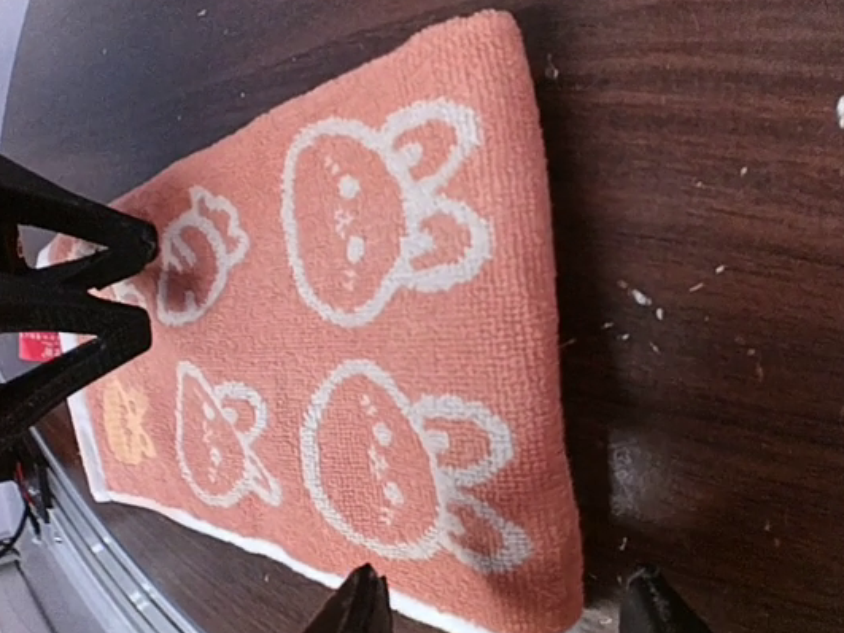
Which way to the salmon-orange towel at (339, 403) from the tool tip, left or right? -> left
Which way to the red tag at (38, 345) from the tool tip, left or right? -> left
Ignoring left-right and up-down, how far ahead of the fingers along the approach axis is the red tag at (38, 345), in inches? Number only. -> 4.5
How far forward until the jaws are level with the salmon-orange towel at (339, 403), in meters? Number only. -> 0.044
